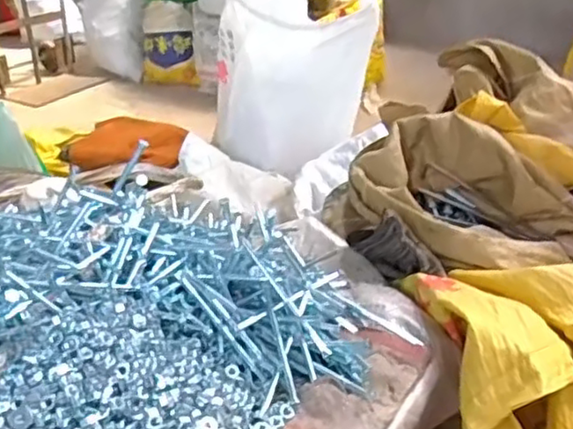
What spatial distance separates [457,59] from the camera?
1.155 m

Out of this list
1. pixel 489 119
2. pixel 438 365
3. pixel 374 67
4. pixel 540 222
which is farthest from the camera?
pixel 374 67

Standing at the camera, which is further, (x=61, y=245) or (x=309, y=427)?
(x=61, y=245)

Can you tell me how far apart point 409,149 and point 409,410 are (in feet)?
1.465

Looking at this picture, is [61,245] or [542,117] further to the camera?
[542,117]

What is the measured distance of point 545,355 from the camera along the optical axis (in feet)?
2.014

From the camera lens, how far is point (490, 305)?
25.51 inches

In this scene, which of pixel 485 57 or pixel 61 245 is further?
pixel 485 57

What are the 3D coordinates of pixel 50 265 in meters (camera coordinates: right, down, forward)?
(-0.235, 0.052, 0.634)

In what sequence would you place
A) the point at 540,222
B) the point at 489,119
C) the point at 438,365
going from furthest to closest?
the point at 489,119
the point at 540,222
the point at 438,365

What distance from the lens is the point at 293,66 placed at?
1.340 metres

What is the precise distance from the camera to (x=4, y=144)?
108.1 centimetres

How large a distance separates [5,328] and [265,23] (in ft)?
2.981

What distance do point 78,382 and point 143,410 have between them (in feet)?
0.195

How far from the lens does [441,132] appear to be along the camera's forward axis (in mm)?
916

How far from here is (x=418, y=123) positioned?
0.909 m

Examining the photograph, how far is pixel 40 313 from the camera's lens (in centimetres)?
58.3

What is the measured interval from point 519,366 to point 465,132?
386 mm

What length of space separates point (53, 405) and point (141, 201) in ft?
0.867

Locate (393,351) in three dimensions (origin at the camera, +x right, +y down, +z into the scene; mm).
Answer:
(107, 138, 653)

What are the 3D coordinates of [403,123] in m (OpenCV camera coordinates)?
(0.159, -0.123, 0.913)

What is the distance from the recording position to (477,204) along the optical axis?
0.883 meters

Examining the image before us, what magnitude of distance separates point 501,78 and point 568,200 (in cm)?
36.3
